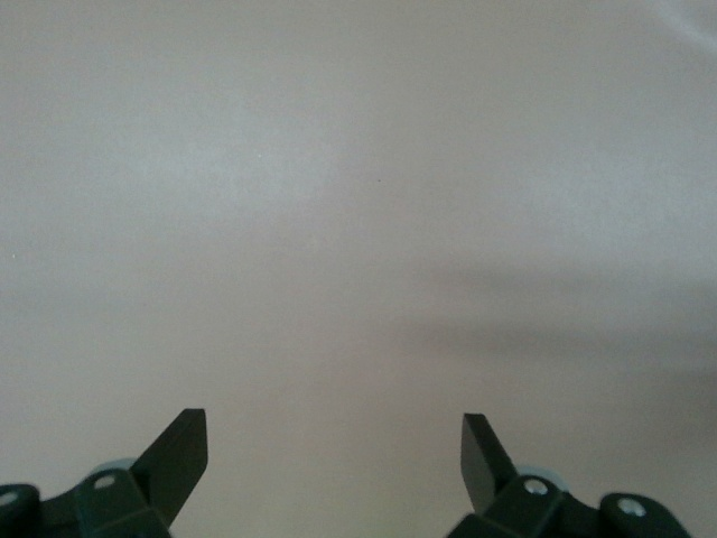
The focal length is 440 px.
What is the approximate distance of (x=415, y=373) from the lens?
24.63 inches

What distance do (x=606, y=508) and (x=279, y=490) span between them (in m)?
0.64

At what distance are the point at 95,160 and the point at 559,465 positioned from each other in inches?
31.36

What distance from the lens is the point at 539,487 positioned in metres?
0.10

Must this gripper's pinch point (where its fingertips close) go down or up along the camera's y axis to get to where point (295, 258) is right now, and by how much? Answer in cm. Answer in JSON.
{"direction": "up", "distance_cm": 8.4}

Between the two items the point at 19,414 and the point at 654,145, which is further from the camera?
the point at 19,414

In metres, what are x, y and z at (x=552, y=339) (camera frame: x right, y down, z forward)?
(0.272, 0.093, 0.616)

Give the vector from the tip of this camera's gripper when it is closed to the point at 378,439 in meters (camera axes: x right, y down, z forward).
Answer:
(0.034, 0.182, 0.473)

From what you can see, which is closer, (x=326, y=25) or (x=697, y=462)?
(x=326, y=25)

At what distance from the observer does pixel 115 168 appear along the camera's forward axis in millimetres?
600

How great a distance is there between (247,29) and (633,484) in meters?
0.85

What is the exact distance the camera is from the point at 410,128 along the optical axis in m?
0.59

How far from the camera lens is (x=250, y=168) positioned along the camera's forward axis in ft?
1.96

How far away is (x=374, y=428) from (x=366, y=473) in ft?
0.23

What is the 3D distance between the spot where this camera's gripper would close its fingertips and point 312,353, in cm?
46.8

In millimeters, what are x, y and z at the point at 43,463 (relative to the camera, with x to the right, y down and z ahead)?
(-482, 287, 651)

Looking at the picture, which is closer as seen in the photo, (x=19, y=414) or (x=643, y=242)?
(x=643, y=242)

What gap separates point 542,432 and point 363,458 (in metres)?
0.27

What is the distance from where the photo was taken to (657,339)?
0.61 meters

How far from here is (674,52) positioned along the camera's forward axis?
56.9cm

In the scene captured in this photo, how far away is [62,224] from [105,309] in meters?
0.13

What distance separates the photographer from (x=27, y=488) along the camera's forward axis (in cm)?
10.2

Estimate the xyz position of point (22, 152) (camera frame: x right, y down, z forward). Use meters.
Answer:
(-0.472, -0.168, 0.600)

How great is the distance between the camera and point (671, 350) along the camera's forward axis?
61.4 cm

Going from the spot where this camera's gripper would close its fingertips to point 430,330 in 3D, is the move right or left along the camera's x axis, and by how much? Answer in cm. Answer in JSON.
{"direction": "right", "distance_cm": 10.8}
